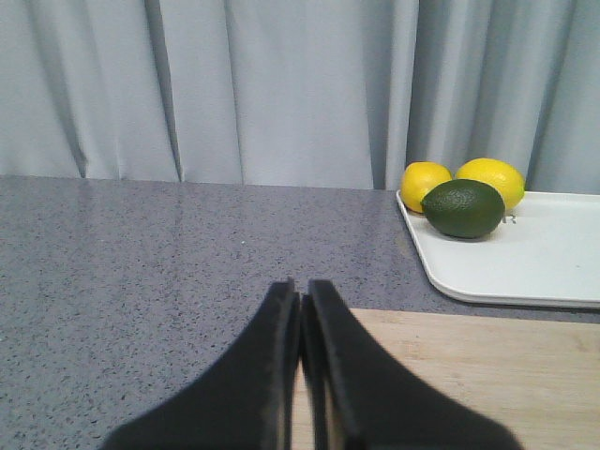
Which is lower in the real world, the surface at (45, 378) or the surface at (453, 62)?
the surface at (45, 378)
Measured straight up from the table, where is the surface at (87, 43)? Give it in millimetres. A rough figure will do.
186 millimeters
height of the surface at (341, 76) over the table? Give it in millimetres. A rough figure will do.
157 millimeters
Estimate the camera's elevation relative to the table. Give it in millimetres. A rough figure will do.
231 millimeters
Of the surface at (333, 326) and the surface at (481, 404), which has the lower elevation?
the surface at (481, 404)
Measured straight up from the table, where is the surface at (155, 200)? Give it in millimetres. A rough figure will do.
0 millimeters
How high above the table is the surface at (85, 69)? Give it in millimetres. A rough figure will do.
155 millimeters
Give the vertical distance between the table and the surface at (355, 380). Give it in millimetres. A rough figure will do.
178 millimeters
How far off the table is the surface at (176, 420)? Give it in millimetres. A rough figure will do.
181 millimeters
